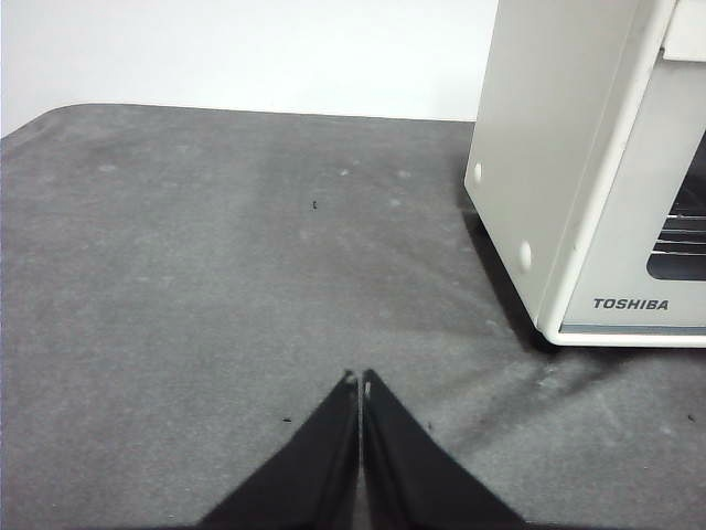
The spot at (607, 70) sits 214 mm from the camera.
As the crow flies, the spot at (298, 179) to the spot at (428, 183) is 132 mm.
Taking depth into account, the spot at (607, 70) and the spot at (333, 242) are 237 mm apart.
